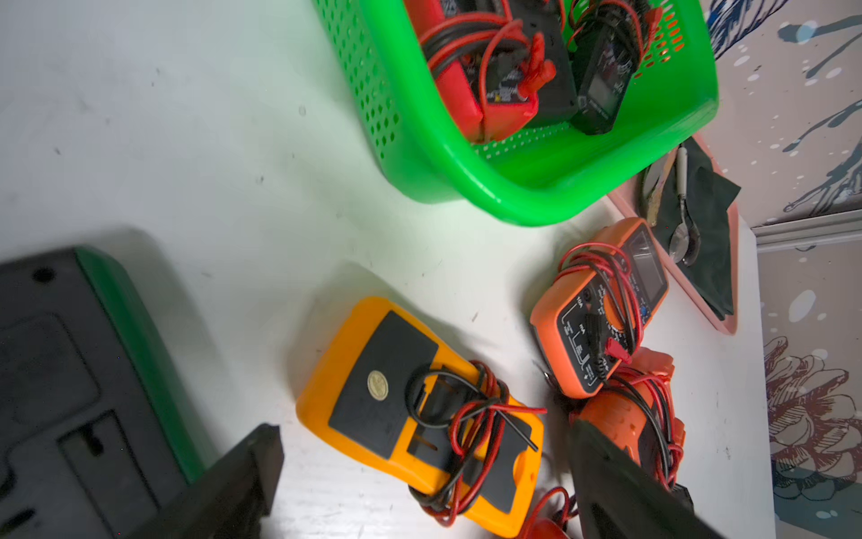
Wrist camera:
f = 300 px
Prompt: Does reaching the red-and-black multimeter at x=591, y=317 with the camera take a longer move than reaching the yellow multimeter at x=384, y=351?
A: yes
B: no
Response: A

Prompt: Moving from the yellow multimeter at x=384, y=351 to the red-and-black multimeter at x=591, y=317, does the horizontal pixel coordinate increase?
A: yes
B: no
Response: A

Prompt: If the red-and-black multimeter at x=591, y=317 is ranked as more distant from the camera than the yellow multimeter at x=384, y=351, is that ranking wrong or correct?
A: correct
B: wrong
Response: A

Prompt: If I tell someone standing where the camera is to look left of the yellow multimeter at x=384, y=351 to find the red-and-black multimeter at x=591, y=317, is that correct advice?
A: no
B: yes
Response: A

